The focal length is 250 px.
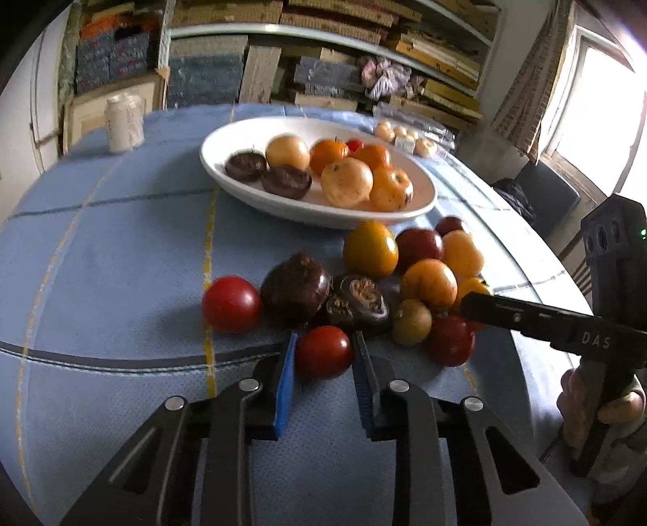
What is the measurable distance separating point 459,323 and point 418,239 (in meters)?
0.067

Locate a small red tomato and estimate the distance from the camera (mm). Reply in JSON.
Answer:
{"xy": [324, 352], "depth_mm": 108}

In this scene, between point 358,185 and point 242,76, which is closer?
point 358,185

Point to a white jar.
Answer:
(123, 121)

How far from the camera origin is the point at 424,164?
414 millimetres

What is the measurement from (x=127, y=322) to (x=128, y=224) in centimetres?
10.0

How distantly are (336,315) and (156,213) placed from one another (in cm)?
17.7

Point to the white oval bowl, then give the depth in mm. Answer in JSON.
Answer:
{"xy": [218, 172], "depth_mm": 166}

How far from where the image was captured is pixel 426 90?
1041 millimetres

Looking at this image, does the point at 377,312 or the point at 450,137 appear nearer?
the point at 377,312

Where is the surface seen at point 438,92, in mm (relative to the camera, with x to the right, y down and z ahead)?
(677, -1085, 1065)

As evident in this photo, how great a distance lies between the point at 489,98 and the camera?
1.072 meters

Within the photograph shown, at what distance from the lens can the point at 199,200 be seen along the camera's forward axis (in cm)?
19.9

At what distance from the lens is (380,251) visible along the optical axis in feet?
0.506

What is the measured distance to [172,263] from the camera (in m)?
0.149

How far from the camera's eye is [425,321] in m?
0.137

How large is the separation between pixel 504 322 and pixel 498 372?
59mm

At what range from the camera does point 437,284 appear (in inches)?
5.58

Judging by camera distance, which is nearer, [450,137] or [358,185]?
[358,185]

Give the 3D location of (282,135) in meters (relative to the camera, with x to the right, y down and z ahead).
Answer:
(-0.040, -0.132, 0.207)
